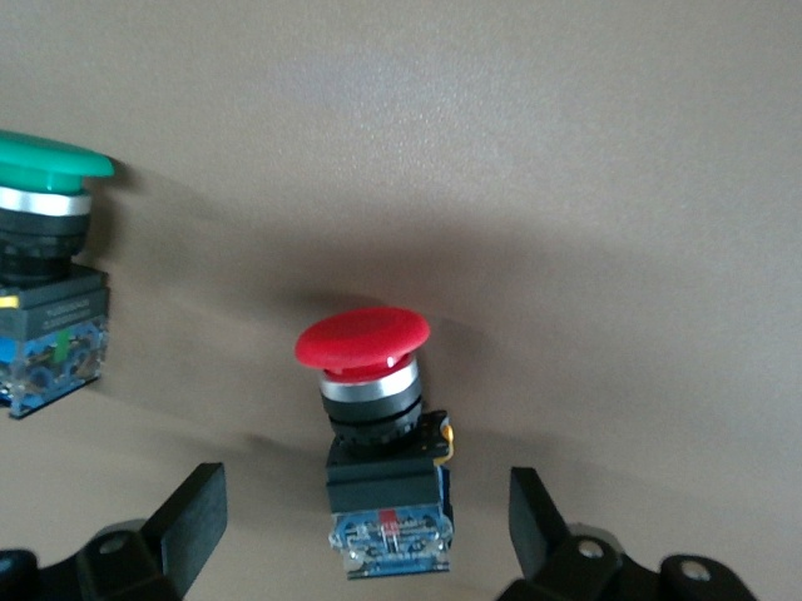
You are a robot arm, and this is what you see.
To centre the green-capped button at pixel (34, 163) in a zoomed-in view, which direction should the view window pan, left or right?
left
Suppose a toss meant for the red button at pixel (364, 343) hit the green-capped button at pixel (34, 163) instead. Did it go wide to the right or left of the target, as seen by the camera?
left
